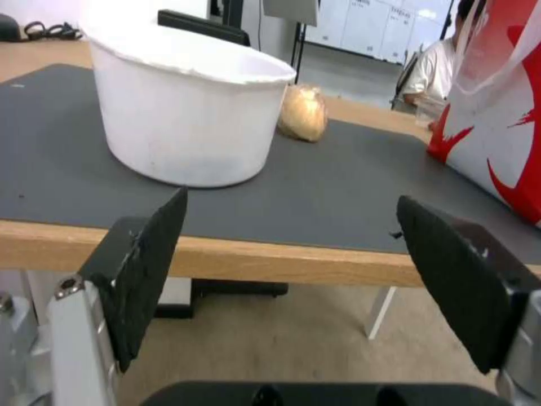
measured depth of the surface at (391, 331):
1340 millimeters
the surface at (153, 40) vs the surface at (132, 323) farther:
The surface at (153, 40)
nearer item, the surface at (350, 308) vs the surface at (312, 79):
The surface at (350, 308)
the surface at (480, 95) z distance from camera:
440 millimeters
